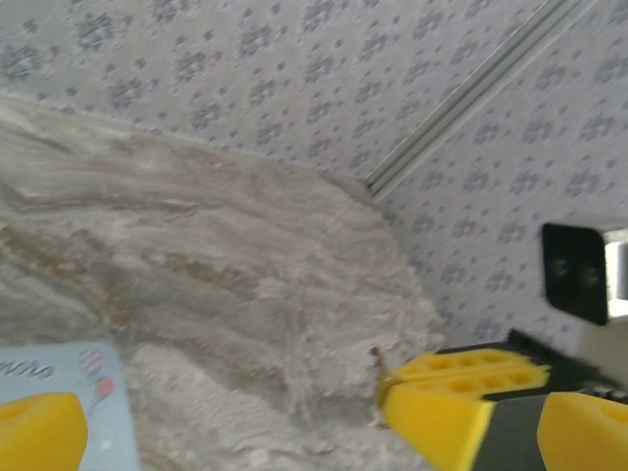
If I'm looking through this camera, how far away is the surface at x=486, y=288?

805 millimetres.

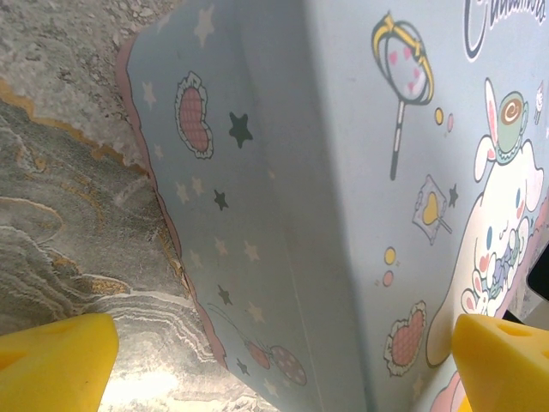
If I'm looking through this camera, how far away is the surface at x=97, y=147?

94 millimetres.

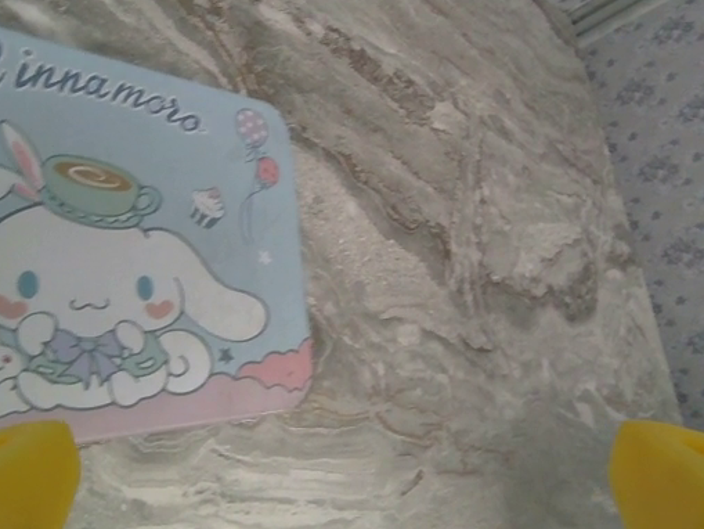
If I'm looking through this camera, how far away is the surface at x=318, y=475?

294 millimetres.

